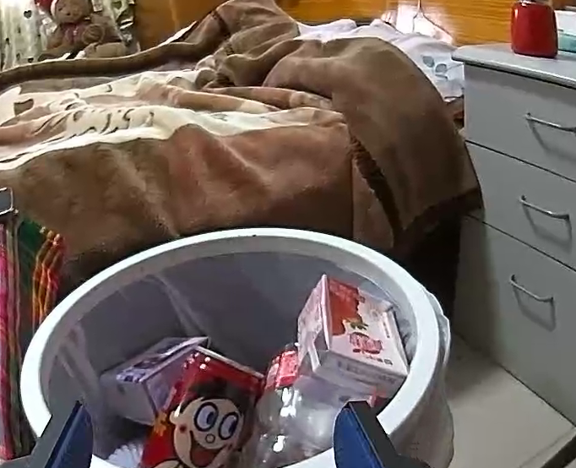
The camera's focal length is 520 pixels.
- I want to know how far the red cartoon can is from the camera. Measure in cm. Round it.
= 27
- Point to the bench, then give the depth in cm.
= bench not found
- Where in the image do you see a purple carton, and how far from the camera (in cm)?
= [149, 370], 33 centimeters
